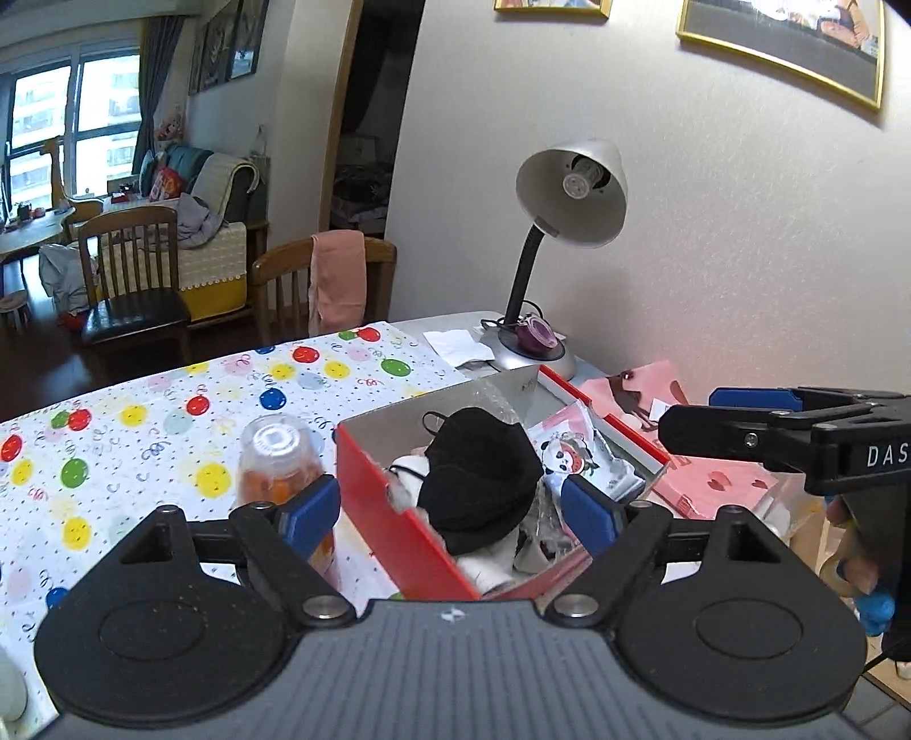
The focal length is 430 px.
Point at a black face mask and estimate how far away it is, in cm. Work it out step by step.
Position in the image: (479, 486)
Opposite edges: (426, 476), (535, 490)
Apparent size = √((535 − 426)² + (490 − 476)²) = 110 px
Real size ≈ 9.0 cm
Distance from the camera = focal length × real size / apparent size = 430 × 9.0 / 110 = 35.2 cm
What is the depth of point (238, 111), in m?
1.857
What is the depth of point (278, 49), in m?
1.415
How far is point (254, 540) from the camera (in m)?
0.076
